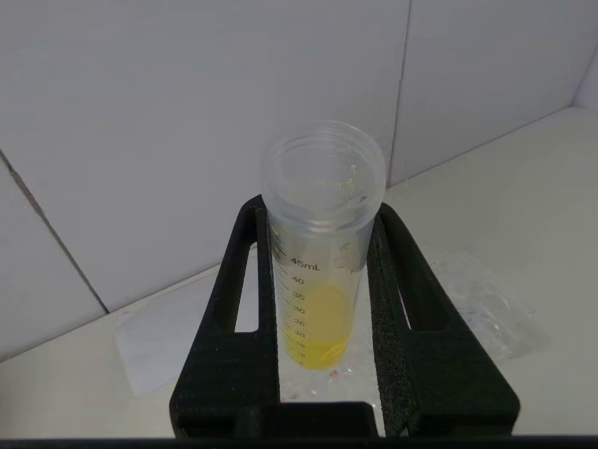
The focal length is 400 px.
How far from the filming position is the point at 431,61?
18.56 inches

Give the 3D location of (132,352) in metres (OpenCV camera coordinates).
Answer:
(-0.173, 0.132, 0.410)

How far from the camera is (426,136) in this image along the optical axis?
1.807ft

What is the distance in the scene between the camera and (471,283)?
0.455m

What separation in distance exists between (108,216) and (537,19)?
0.572 meters

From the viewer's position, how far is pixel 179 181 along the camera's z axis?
1.300ft

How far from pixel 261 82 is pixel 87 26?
0.151 metres

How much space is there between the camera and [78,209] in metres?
0.359

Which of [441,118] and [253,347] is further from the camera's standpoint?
[441,118]

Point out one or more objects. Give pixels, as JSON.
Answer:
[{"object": "slim clear yellow-tipped test tube", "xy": [319, 280]}]

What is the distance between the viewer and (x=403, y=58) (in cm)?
44.8

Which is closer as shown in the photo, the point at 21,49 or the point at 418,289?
the point at 418,289

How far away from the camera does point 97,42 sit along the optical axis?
288 mm

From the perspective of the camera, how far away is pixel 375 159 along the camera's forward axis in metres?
0.112

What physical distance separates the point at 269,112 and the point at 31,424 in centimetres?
37.4

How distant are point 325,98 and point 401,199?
0.200 meters

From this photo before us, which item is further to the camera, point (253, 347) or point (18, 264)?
point (18, 264)

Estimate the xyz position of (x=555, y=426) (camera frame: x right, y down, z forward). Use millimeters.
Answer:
(217, 171, 347)
